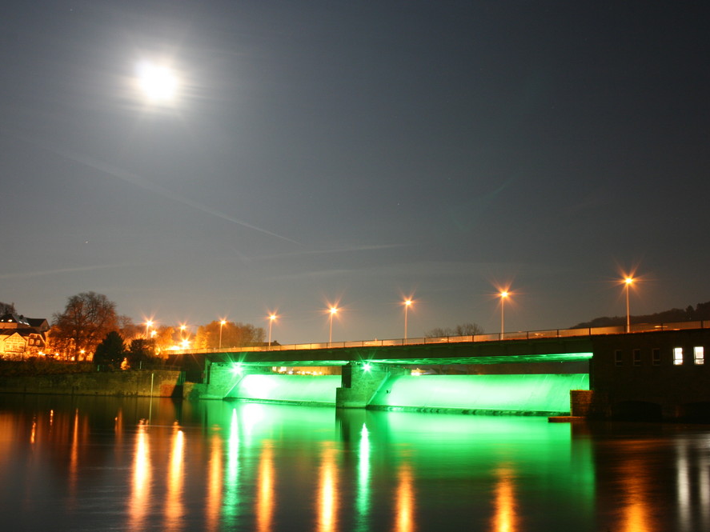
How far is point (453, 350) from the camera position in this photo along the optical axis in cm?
7765

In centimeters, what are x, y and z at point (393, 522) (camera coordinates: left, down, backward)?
(-84, 559, -1431)

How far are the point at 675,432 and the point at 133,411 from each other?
4921 centimetres

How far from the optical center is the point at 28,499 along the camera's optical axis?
54.5 ft

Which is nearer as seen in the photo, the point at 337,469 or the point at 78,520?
the point at 78,520

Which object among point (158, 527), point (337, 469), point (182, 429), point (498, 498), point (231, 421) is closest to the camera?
point (158, 527)

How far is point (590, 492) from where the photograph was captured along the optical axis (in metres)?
18.6

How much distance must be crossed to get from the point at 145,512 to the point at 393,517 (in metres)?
5.63

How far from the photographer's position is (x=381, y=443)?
3420 cm

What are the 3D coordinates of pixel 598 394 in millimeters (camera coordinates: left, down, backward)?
(-22022, 11669, -59221)

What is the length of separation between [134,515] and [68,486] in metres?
5.14

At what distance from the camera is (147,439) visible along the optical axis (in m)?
34.1

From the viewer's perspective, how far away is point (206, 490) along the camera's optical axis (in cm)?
1813

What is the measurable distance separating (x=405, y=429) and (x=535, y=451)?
58.2 feet

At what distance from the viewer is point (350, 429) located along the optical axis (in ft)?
153

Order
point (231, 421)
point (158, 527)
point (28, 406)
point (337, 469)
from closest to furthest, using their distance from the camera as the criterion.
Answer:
point (158, 527), point (337, 469), point (231, 421), point (28, 406)

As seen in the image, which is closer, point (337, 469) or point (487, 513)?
point (487, 513)

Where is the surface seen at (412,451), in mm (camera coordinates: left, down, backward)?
(-2611, 8401, -29764)

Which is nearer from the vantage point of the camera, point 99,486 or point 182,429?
point 99,486

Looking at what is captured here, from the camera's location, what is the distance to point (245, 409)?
79.9 m

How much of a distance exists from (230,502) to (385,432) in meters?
28.0

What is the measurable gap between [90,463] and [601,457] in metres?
20.4

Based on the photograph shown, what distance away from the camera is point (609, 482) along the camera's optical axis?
20.6 metres
